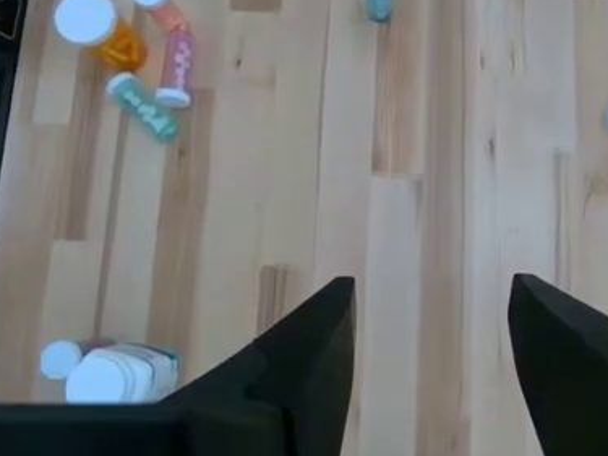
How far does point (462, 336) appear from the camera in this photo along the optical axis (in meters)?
0.41

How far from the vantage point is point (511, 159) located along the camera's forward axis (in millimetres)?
425

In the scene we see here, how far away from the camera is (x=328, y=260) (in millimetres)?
437

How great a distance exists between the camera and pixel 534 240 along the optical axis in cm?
41.4

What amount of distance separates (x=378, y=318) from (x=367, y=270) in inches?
1.60

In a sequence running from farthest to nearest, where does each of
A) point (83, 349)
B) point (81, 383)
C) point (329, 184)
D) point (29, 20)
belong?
point (29, 20) > point (329, 184) > point (83, 349) > point (81, 383)

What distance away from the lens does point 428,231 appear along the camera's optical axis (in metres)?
0.43

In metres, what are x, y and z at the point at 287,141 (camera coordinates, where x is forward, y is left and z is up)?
(0.455, 0.013, 0.074)

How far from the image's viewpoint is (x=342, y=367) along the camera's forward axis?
94 millimetres

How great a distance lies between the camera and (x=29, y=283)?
47.1 cm

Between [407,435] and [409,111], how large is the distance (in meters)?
0.27

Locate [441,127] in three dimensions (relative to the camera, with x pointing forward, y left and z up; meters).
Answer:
(0.437, -0.119, 0.087)

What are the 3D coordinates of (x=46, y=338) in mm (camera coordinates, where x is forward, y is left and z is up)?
(463, 207, -89)

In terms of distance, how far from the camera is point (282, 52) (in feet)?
1.53

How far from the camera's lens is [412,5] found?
1.493 ft

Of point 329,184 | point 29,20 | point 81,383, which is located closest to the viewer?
point 81,383

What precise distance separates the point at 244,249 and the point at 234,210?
1.34 inches

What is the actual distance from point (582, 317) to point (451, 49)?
41.5 cm

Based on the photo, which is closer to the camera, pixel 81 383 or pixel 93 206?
pixel 81 383

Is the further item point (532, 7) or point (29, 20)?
point (29, 20)

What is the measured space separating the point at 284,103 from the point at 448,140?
146mm

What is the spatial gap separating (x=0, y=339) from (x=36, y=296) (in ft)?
0.14

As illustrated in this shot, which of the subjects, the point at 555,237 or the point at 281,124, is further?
the point at 281,124
